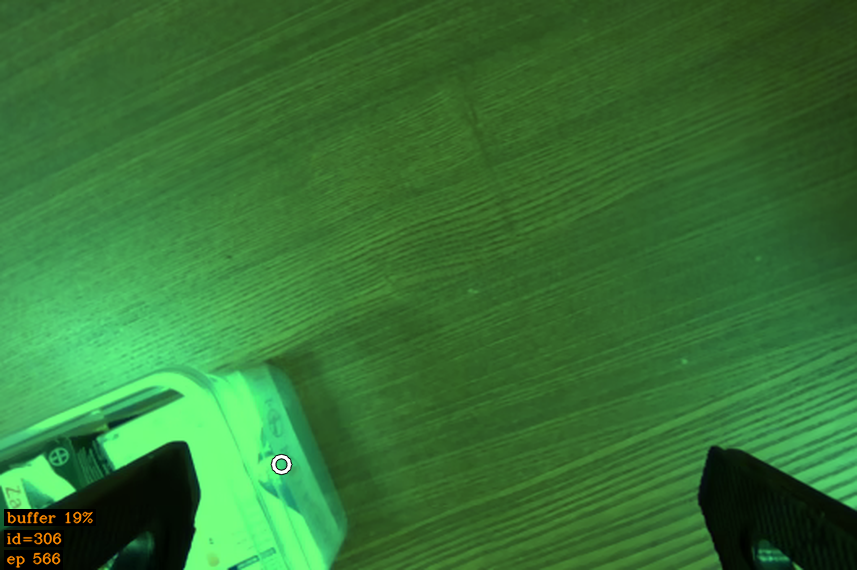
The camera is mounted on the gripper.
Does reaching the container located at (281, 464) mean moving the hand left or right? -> left
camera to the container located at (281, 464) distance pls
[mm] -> 261 mm
